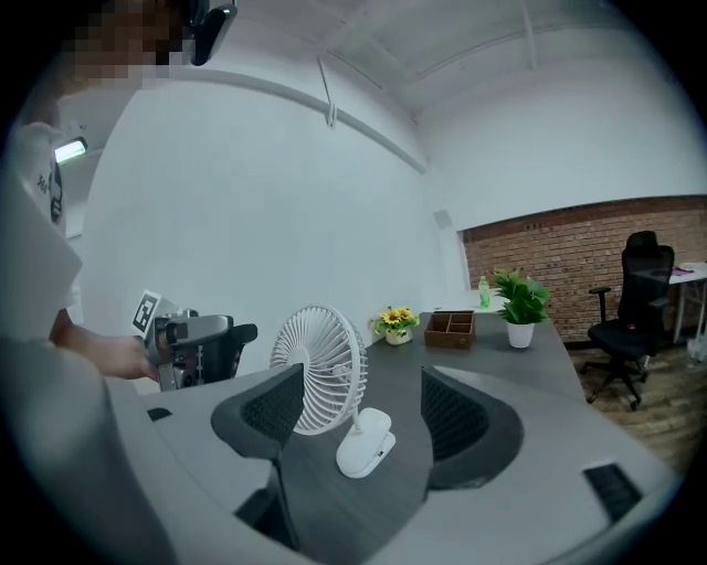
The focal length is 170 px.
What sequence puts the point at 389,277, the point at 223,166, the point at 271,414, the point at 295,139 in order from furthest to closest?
the point at 389,277, the point at 295,139, the point at 223,166, the point at 271,414

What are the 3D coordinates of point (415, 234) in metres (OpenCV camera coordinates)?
(0.472, -0.421, 1.289)

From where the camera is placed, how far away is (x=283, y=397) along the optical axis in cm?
6.9

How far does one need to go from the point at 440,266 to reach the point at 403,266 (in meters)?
0.743

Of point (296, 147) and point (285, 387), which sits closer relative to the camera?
point (285, 387)

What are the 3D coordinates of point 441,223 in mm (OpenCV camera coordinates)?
(922, -694, 1673)

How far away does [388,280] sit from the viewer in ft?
3.205

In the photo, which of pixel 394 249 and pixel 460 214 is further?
pixel 460 214

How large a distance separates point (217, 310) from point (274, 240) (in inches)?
11.92

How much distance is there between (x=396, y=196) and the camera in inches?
44.77

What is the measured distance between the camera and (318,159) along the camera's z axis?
2.267 feet

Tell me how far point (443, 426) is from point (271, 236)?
642 mm

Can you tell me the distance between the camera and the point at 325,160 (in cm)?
71.7

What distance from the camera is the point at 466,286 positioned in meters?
1.711

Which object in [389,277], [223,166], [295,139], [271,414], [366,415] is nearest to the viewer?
[271,414]

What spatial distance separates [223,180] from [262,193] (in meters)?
0.146

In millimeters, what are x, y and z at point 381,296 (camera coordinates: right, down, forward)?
(131, 59, 922)

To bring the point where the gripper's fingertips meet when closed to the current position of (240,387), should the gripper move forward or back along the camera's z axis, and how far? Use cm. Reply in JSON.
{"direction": "back", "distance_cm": 5.1}

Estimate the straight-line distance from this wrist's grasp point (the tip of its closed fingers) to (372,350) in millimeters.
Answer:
714

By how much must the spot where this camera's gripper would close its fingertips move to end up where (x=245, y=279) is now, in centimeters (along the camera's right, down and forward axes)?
(-35.4, -7.3, 37.0)

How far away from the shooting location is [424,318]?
106.8 centimetres

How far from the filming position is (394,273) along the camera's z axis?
40.43 inches

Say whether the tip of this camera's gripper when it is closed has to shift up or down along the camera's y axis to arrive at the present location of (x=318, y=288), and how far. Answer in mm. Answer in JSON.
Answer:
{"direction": "up", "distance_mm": 42}

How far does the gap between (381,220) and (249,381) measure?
3.418 feet

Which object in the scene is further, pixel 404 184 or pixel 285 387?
pixel 404 184

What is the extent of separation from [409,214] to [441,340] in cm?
101.1

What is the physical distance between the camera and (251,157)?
47.8cm
